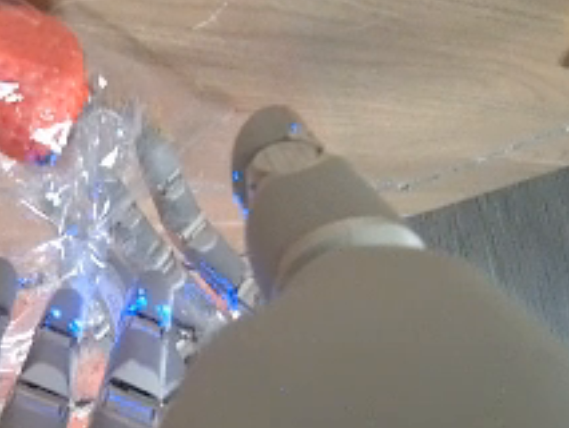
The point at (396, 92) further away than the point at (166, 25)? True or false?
True

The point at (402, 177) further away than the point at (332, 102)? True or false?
True

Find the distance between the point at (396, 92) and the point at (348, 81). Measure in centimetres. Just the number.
4.7

